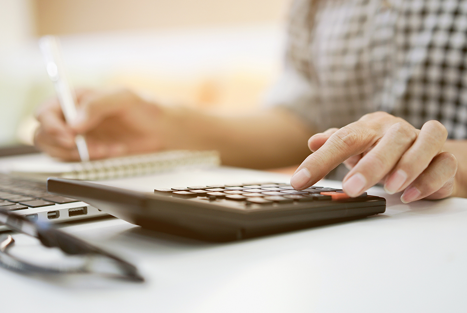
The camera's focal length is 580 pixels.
From where the camera sits, does the spot at <49, 117> lie nearer than the spiral notebook at <113, 165>? Return JSON.
Answer: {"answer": false}
Is the spot at <411, 14> less than 25 cm out from the lens? Return JSON.
Answer: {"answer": false}
Estimate how far from the lens the calculator at <222, 208> is. (Unit: centimeters) A rough figure will do. Return JSON.
Answer: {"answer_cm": 27}
What's the depth of the spot at <187, 127> in this frame? (Unit: centimeters) A rough figure will do. Return JSON.
Answer: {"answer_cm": 66}
depth of the calculator keypad at <257, 194>
(Unit: centimeters) A rough figure will do. Return JSON.
Answer: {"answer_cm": 31}
What is the depth value of the white pen at <62, 86>? (Unit: centimeters) A rough figure will do. Return JSON.
Answer: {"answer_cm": 62}
